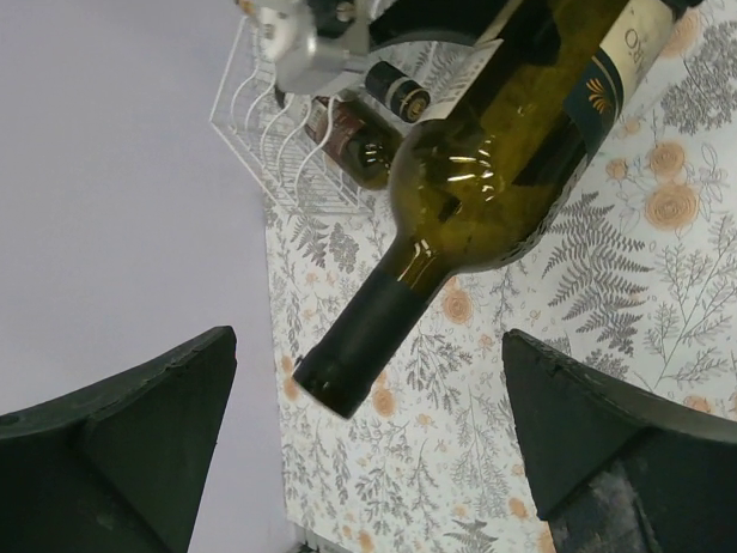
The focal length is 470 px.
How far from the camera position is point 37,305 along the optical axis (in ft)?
1.81

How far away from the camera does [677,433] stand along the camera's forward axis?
0.07 metres

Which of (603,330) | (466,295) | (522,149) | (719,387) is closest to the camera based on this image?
(522,149)

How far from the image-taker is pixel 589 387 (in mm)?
95

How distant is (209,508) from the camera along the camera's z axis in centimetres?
69.2

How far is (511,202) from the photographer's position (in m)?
0.18

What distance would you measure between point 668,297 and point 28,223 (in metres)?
0.68

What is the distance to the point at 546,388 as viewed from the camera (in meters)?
0.11

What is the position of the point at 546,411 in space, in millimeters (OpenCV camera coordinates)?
(43, 33, 112)

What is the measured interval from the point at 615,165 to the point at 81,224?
2.012 feet

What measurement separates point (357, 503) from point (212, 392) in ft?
2.09

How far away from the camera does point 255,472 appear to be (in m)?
0.77

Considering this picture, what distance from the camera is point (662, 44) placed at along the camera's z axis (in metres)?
0.20

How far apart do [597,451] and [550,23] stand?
0.17 meters

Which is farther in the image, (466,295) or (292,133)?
(292,133)

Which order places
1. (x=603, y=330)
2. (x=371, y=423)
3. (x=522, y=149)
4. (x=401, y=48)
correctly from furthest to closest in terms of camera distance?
(x=371, y=423)
(x=401, y=48)
(x=603, y=330)
(x=522, y=149)

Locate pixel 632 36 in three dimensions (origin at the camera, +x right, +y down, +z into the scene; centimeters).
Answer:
(11.0, -10.0, 19.2)

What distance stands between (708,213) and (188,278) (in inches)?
24.96

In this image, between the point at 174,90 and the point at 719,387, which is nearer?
the point at 719,387

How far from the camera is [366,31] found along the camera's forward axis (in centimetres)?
16.0

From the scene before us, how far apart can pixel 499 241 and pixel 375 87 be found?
9.49 inches

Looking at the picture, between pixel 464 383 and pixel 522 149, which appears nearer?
pixel 522 149

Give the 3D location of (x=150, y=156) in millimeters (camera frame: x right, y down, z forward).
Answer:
(-307, -169, 656)
